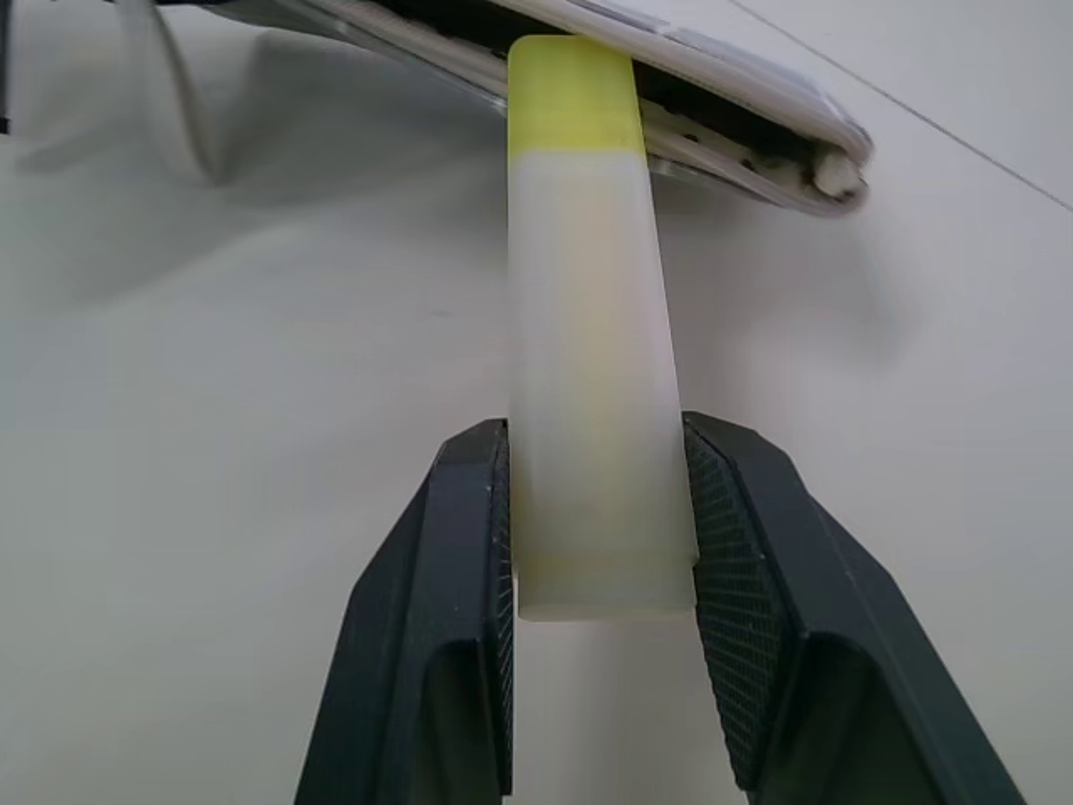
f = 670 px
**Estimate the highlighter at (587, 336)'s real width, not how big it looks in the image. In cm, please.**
2.3 centimetres

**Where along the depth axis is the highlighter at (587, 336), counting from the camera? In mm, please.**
94 millimetres

